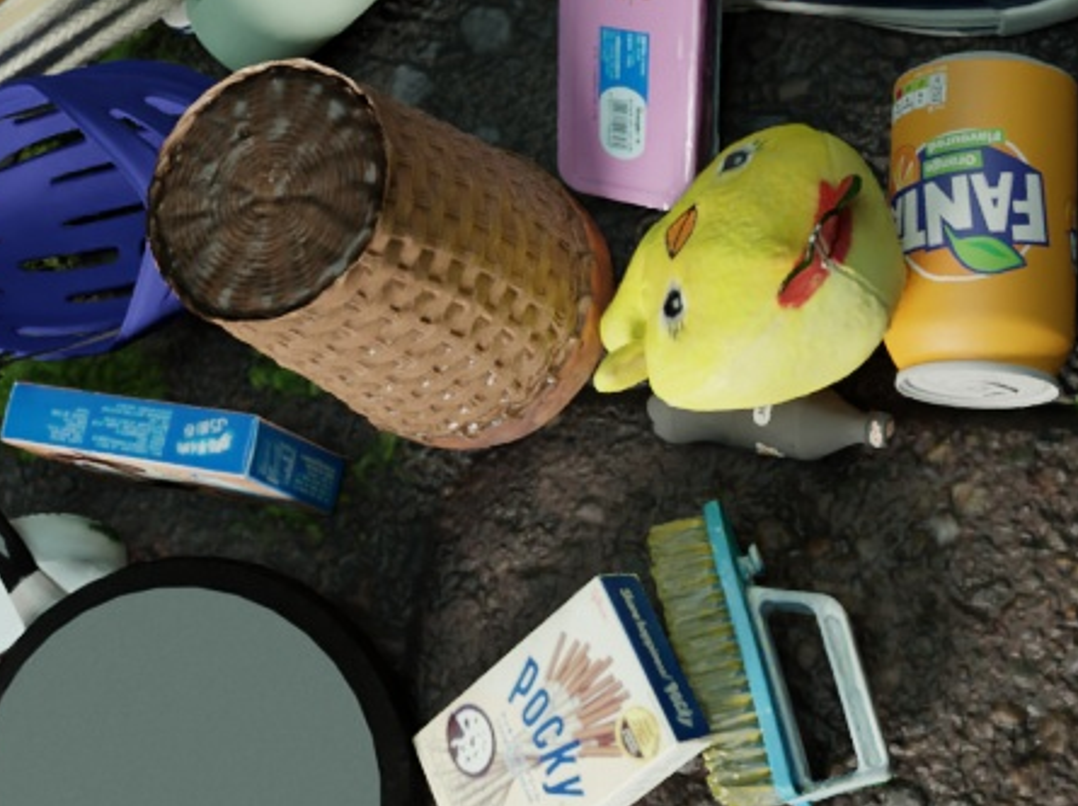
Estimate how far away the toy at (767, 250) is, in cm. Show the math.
Endpoints: (618, 284), (905, 281)
Actual span ≈ 12.4 cm
Span in the image = √((905 − 618)² + (284 − 281)²) = 287 px
Focal length ≈ 2220 px
Distance from the camera = focal length × actual span / span in the image = 2220 × 12.4 / 287 = 95.9 cm
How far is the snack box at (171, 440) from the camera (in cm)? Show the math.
Endpoints: (3, 412), (343, 474)
Actual span ≈ 17.4 cm
Span in the image = √((343 − 3)² + (474 − 412)²) = 346 px
Distance from the camera = focal length × actual span / span in the image = 2220 × 17.4 / 346 = 111.6 cm
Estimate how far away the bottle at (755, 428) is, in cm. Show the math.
Endpoints: (652, 430), (890, 423)
Actual span ≈ 10.7 cm
Span in the image = √((890 − 652)² + (430 − 423)²) = 238 px
Distance from the camera = focal length × actual span / span in the image = 2220 × 10.7 / 238 = 99.8 cm
